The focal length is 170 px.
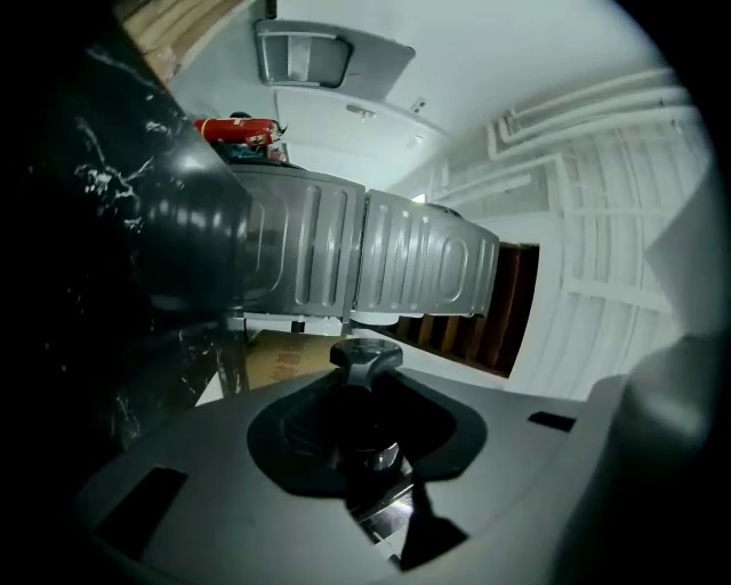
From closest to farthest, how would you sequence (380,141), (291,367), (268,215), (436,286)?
(268,215), (291,367), (436,286), (380,141)

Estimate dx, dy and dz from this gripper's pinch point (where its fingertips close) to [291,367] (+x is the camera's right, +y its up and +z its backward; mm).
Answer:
(-259, -231, -444)

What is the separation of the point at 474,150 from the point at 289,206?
238.9cm

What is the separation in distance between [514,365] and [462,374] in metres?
0.551

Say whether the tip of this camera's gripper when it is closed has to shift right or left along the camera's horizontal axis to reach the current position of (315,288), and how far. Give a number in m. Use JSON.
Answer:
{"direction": "left", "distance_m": 0.170}

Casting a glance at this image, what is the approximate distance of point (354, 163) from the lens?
2448mm

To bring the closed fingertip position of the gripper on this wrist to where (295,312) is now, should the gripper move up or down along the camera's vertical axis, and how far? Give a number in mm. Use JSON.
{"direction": "down", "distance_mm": 36}

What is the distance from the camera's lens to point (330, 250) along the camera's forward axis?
57.9 centimetres

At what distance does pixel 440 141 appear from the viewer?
1677mm

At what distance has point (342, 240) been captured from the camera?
0.585 metres

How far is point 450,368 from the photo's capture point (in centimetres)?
166.3

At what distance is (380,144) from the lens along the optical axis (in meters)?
1.945

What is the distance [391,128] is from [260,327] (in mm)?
2464

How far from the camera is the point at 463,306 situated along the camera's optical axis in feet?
2.701

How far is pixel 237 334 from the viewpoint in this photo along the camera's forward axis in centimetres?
27.0

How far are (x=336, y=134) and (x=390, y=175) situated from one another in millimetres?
1229

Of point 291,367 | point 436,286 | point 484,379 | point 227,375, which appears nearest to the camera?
point 227,375

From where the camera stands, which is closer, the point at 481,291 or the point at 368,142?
the point at 481,291

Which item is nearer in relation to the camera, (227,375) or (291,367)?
(227,375)

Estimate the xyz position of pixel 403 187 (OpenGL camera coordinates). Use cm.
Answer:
(77.4, 187.2, -293.4)

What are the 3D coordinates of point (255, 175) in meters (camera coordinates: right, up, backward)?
(-0.357, 0.374, -0.459)

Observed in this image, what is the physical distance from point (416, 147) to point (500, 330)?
2.451 meters

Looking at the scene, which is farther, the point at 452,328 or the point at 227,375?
the point at 452,328

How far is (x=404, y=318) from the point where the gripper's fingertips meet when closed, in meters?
1.997

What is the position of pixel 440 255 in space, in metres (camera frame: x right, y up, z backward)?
(0.345, 0.142, -0.719)

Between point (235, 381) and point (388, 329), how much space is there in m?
2.074

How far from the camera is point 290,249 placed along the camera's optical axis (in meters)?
0.539
